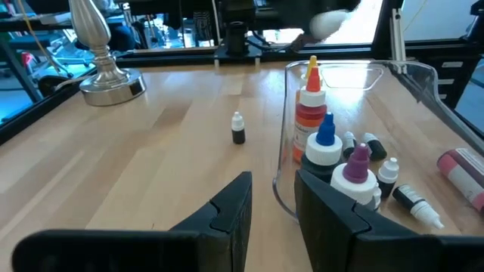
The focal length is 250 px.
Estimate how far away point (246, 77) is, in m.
0.579
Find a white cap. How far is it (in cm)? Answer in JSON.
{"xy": [237, 119], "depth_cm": 34.7}
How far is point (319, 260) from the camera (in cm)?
7.7
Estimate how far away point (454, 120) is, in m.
0.379
